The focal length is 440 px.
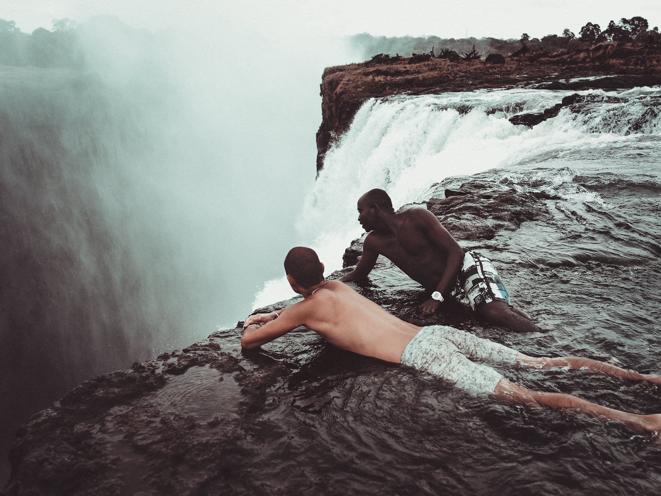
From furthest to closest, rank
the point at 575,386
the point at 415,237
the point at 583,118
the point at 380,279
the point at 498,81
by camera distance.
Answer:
1. the point at 498,81
2. the point at 583,118
3. the point at 380,279
4. the point at 415,237
5. the point at 575,386

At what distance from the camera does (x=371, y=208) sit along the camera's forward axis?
132 inches

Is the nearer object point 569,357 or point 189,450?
point 189,450

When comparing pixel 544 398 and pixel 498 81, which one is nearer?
pixel 544 398

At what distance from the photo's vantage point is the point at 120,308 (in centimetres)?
4036

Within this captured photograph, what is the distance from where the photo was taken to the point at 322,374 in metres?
2.77

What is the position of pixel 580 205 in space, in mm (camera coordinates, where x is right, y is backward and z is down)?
(3588, -6357, -617)

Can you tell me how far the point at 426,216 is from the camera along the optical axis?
3372 mm

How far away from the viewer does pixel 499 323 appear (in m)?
3.20

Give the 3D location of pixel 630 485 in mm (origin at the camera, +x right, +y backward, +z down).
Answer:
(1183, -1745, 937)

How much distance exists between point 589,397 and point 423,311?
134cm

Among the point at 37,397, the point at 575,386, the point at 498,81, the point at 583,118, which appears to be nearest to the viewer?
the point at 575,386

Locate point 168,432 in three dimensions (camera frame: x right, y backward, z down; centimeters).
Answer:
(-85, -230, 96)

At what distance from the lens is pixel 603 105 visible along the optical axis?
11120mm

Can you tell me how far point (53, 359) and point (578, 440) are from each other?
121 ft

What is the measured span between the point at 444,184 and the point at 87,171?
54218 mm

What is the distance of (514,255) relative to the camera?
4.78 meters

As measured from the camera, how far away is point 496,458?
1.95 m

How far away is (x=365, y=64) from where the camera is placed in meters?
33.8

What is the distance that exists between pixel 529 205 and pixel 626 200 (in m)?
1.34

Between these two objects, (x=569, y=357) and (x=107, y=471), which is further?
(x=569, y=357)

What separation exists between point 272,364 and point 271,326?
28 centimetres

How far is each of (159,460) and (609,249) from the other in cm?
478
